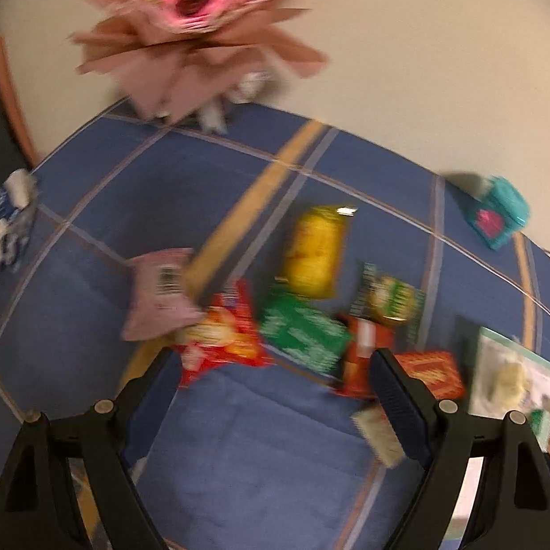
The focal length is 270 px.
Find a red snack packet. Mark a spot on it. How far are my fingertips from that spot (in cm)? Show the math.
Where the fingertips would meet: at (272, 348), depth ≈ 13.1 cm
Red snack packet: at (226, 336), depth ≈ 19.5 cm
Forward = object depth − fingertip depth = 19.5 − 13.1 = 6.4 cm
Right of the fingertips ≈ -3.4 cm
Down from the fingertips ≈ 0.9 cm
Distance = √(forward² + right² + down²) = √(6.4² + (-3.4)² + 0.9²) = 7.3 cm
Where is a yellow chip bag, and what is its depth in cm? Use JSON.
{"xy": [313, 258], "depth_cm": 23.5}
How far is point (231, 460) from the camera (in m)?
0.183
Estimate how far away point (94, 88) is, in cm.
45.3
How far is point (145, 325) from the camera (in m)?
0.185
